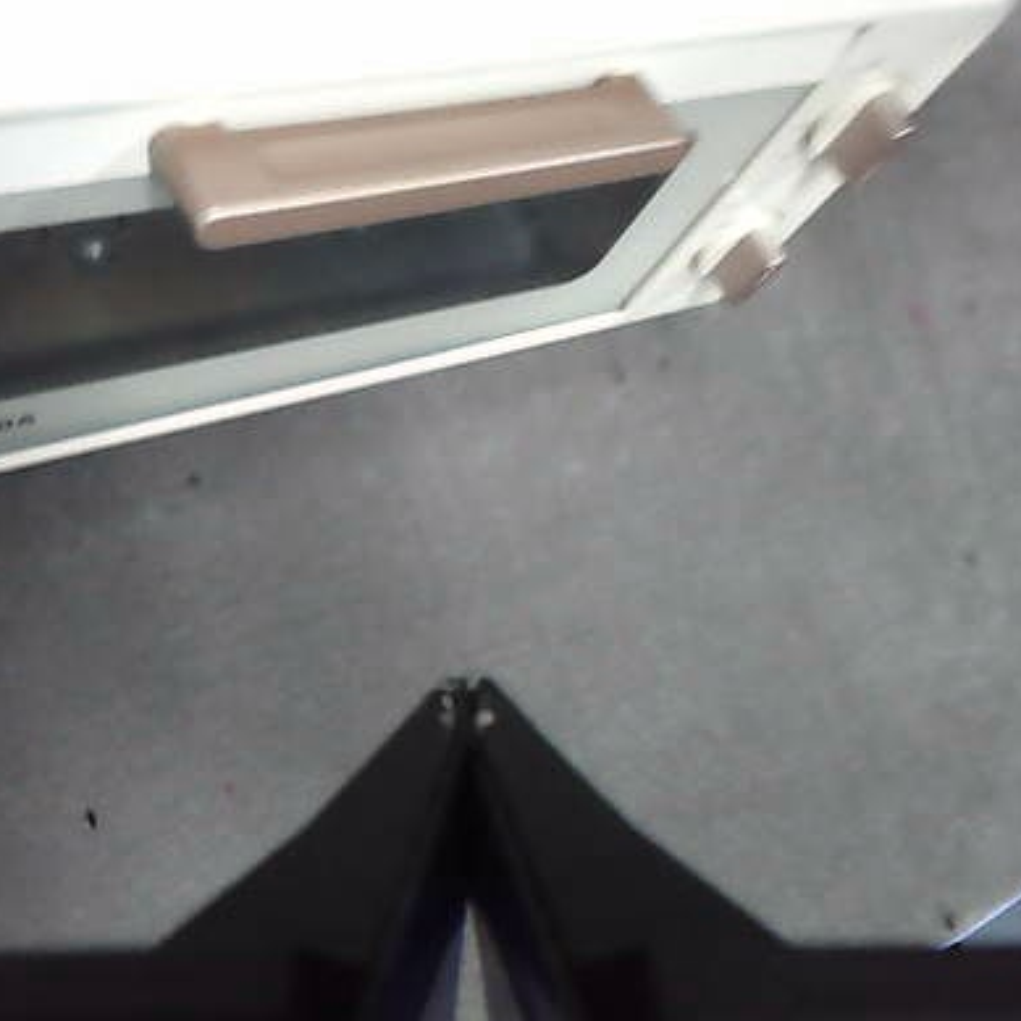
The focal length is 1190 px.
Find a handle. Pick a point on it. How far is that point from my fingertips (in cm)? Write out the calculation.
Where the fingertips would meet: pixel (475, 765), depth ~ 12.3 cm
Handle: pixel (250, 187), depth ~ 25.7 cm
Forward = object depth - fingertip depth = 25.7 - 12.3 = 13.4 cm
Right of the fingertips ~ -4.7 cm
Down from the fingertips ~ -9.2 cm
Straight-line distance = sqrt(forward**2 + right**2 + down**2) = sqrt(13.4**2 + (-4.7)**2 + (-9.2)**2) = 16.9 cm
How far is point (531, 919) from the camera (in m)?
0.085
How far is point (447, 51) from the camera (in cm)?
27.8
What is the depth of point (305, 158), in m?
0.265
